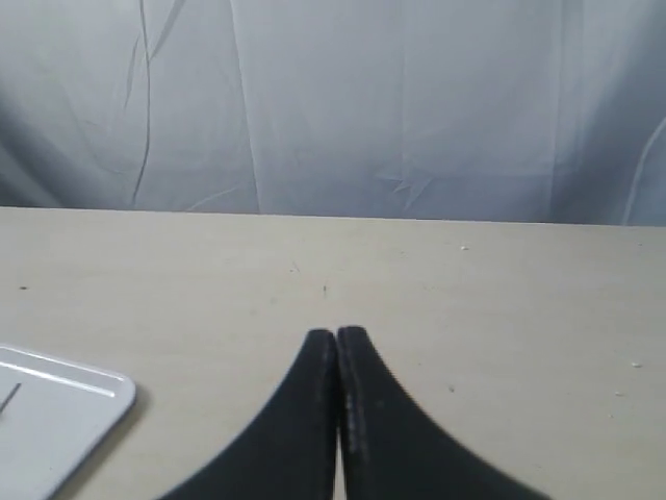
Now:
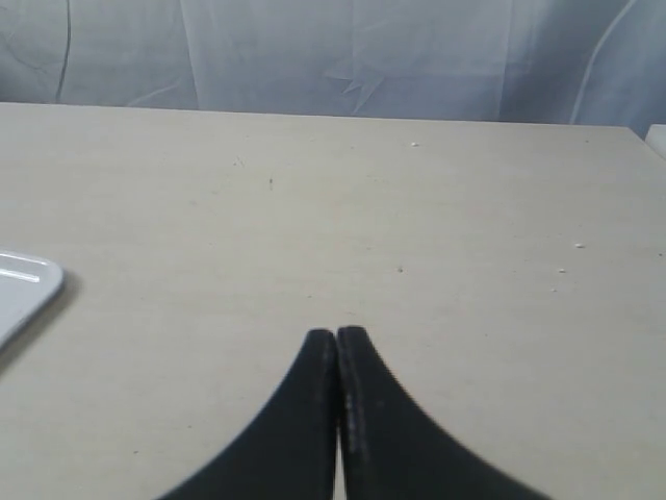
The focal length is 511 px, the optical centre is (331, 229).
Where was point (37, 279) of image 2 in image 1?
[113, 394]
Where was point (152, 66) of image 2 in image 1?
[218, 170]
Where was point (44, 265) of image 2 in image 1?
[120, 380]
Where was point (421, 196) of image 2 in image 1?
[472, 306]
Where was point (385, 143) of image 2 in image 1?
[435, 247]
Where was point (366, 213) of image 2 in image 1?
[417, 324]
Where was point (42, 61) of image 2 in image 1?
[122, 168]
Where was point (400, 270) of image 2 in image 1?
[451, 390]
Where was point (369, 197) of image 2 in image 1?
[420, 307]
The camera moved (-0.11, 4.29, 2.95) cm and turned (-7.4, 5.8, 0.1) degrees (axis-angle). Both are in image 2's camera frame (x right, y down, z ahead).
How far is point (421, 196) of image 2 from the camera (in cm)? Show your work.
In image 1: (472, 306)
Lens distortion: small
Corrected for the turn = (472, 306) rotated by (7.4, -5.8, -0.1) degrees = (416, 238)
Parallax in y = 238 - 196 = 42 px
Pixels from centre = 238 - 229 = 9 px
Depth = (focal length * move down - pixels from centre * move ahead) / parallax = (511 * 4.29 - 9 * 2.95) / 42 = (2192.19 - 26.55) / 42 = 2165.64 / 42 = 51.6 cm
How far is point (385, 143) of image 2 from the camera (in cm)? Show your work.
In image 1: (435, 247)
Lens distortion: small
Corrected for the turn = (435, 247) rotated by (7.4, -5.8, -0.1) degrees = (382, 181)
Parallax in y = 181 - 143 = 38 px
Pixels from centre = 181 - 229 = -48 px
Depth = (focal length * move down - pixels from centre * move ahead) / parallax = (511 * 4.29 - (-48) * 2.95) / 38 = (2192.19 - (-141.6)) / 38 = 2333.79 / 38 = 61.4 cm
